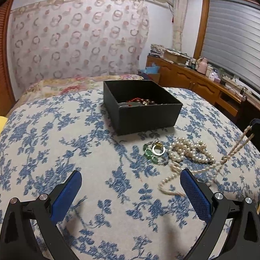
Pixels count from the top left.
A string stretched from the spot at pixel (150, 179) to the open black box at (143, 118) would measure 10 cm.
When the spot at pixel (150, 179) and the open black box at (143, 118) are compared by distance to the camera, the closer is the spot at pixel (150, 179).
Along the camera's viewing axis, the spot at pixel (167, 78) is 172 cm out.
